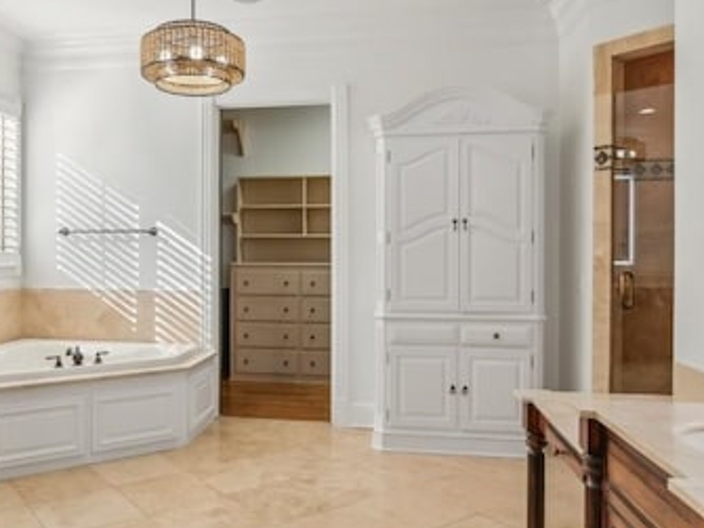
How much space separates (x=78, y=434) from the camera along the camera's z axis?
3469 mm

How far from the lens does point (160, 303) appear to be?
457cm

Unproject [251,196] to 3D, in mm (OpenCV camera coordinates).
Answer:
(-1097, -714, 6425)

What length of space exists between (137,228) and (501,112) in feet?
8.95

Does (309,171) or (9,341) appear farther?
(309,171)

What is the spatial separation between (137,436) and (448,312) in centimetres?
211

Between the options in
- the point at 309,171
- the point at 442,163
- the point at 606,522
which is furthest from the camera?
the point at 309,171

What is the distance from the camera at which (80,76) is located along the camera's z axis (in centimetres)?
459

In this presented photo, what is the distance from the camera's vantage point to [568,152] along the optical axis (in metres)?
4.25

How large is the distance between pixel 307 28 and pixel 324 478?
311 centimetres

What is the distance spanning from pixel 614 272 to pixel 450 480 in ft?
5.02

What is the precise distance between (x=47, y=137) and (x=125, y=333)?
1.67 meters

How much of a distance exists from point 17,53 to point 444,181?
3.40m

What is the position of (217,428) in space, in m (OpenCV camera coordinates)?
(-1.00, 1.20, 4.40)

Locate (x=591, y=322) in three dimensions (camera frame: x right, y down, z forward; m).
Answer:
(1.38, 0.35, 3.83)

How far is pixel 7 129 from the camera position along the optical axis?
4347 millimetres

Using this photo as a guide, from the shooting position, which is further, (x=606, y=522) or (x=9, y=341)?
(x=9, y=341)

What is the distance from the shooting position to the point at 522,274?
13.0ft

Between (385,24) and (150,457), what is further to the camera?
(385,24)

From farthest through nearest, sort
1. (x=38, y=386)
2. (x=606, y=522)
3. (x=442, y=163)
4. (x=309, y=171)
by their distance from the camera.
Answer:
1. (x=309, y=171)
2. (x=442, y=163)
3. (x=38, y=386)
4. (x=606, y=522)

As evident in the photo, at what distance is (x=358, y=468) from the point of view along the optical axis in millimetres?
3671

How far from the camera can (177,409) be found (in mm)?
3913

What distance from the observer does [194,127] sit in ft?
14.9
